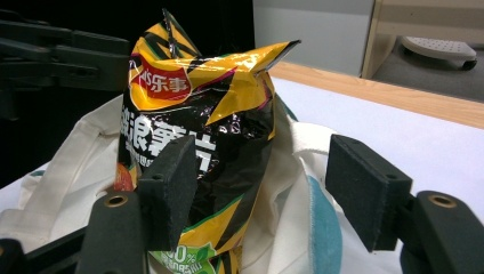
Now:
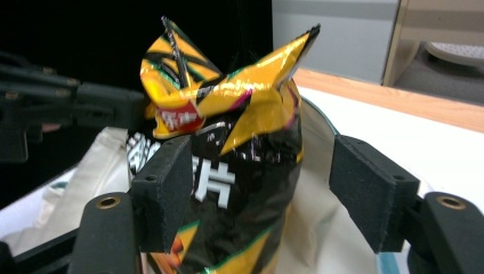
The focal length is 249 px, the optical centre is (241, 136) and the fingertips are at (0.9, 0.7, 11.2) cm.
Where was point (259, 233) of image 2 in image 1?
[232, 200]
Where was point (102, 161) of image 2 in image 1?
[80, 147]
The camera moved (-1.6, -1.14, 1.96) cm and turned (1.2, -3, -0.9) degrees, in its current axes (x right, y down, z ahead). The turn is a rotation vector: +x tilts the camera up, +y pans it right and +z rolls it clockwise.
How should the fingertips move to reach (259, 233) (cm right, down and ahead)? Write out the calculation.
In image 1: (232, 200)
Lens distortion: small
Corrected for the turn = (232, 200) rotated by (-1.2, 3, 0.9) degrees = (244, 206)
Parallax in y = 206 − 233 = -27 px
Pixels from centre = 206 − 136 = 70 px
Depth = (focal length × move down − pixels from centre × move ahead) / parallax = (249 × (-1.14) − 70 × 1.96) / (-27) = (-283.86 − 137.2) / (-27) = -421.06 / (-27) = 15.6 cm
Right of the camera = (x − centre x) × depth / focal length = (259 − 241) × 15.6 / 249 = 1.1 cm
Down from the camera = (y − centre y) × depth / focal length = (233 − 136) × 15.6 / 249 = 6.1 cm
Offset = (right, down, depth) − fingertips = (1.1, 6.1, 15.6) − (0.9, 0.7, 11.2) = (0.2, 5.4, 4.4) cm
If I closed now, would that point be between the fingertips? no
